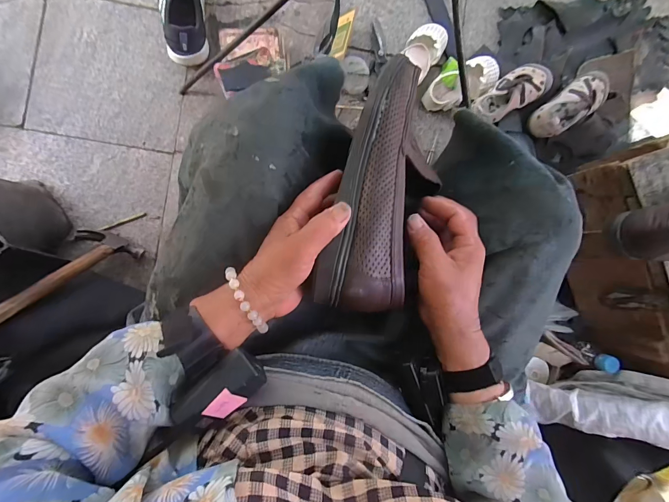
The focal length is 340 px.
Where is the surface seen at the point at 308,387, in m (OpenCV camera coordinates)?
(-0.022, 0.114, 0.285)

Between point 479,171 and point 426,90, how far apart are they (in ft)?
1.49

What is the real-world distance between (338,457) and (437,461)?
0.12 m

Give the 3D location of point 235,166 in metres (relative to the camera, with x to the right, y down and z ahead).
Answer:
(-0.089, -0.076, 0.308)

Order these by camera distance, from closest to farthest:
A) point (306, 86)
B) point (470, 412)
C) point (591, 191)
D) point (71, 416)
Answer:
point (71, 416) → point (470, 412) → point (306, 86) → point (591, 191)

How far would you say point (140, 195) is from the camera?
0.73m

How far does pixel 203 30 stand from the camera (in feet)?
2.18

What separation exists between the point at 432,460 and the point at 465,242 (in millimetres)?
201

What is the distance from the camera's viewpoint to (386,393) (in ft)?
1.02

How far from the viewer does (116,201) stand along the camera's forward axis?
71.5 cm

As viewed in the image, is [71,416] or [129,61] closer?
[71,416]

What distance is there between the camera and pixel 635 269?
1.914ft

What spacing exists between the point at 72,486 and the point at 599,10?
1.16m

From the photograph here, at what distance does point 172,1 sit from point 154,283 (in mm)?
617

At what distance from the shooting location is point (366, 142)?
313 millimetres

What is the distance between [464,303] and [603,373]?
559 millimetres

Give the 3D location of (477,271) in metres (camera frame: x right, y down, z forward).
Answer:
(0.131, 0.019, 0.312)

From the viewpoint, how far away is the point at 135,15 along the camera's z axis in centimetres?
72.1

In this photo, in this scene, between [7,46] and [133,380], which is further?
[7,46]

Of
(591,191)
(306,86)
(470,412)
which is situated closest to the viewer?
(470,412)

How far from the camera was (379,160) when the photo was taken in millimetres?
310

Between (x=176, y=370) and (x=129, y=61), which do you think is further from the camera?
(x=129, y=61)

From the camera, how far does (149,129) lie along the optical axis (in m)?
0.73
